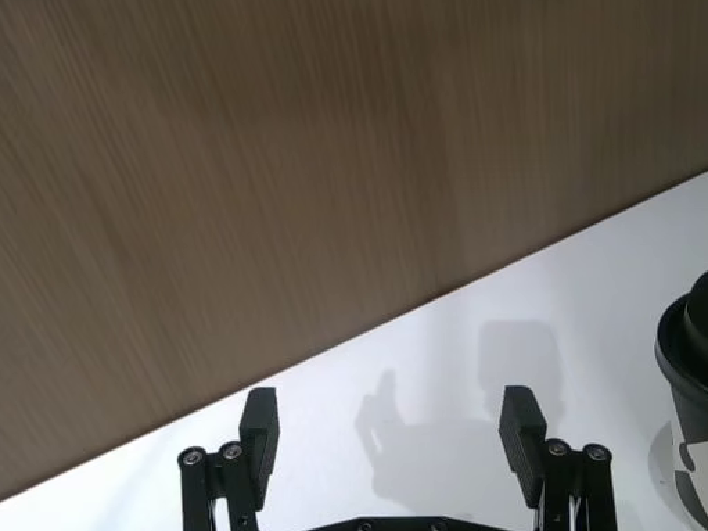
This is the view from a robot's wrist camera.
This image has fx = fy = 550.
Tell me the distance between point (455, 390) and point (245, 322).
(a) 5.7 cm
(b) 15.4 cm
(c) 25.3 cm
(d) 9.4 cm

(b) 15.4 cm

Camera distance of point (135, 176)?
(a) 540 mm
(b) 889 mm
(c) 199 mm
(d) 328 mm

(d) 328 mm

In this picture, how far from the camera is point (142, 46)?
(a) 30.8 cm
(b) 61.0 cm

(a) 30.8 cm

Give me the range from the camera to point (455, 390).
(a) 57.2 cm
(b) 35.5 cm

(b) 35.5 cm

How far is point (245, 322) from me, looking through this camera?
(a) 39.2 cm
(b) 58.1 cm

(a) 39.2 cm

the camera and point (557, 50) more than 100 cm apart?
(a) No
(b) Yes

(a) No

